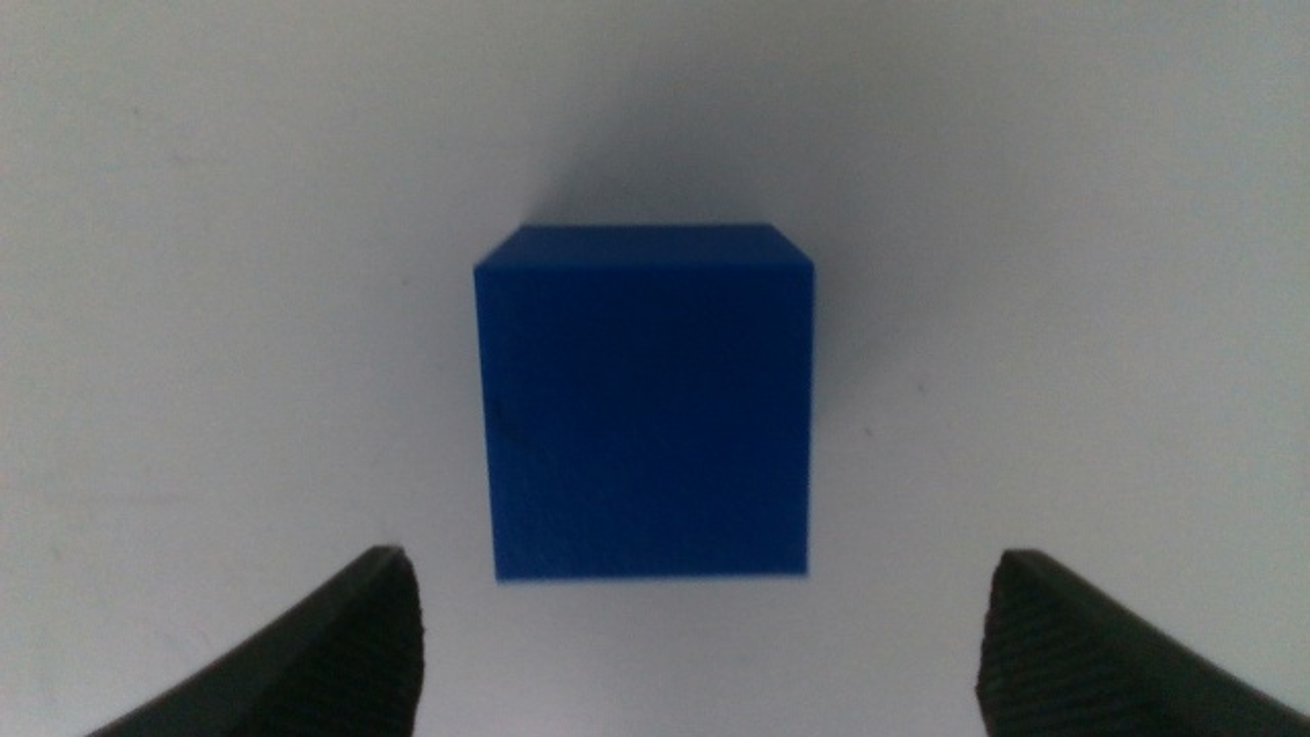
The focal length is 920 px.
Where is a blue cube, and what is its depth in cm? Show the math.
Location: (647, 318)
Edge pixels: (484, 404), (809, 398)
Size in the image = √((809 - 484)² + (404 - 398)²) = 325 px
True size ≈ 4.6 cm
Depth = focal length × true size / size in the image = 920 × 4.6 / 325 = 13.0 cm
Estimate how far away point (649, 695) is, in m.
0.197
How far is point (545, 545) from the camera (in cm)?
13.6
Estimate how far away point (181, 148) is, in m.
0.172
